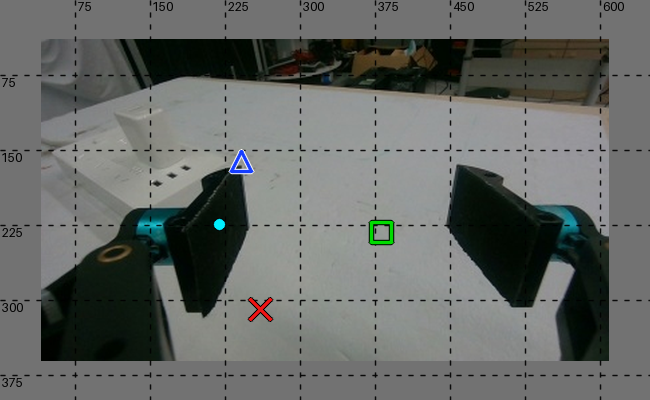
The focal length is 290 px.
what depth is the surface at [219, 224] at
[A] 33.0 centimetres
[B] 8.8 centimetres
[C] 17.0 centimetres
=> [B] 8.8 centimetres
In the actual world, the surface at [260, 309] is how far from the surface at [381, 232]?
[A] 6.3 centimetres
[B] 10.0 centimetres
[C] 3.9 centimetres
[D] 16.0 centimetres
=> [B] 10.0 centimetres
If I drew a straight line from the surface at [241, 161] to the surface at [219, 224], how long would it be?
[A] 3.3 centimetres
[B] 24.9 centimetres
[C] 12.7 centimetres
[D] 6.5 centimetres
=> [B] 24.9 centimetres
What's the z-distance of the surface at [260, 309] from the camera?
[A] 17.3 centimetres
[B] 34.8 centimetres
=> [A] 17.3 centimetres
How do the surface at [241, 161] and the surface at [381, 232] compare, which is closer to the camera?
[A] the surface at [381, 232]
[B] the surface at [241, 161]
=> [A] the surface at [381, 232]
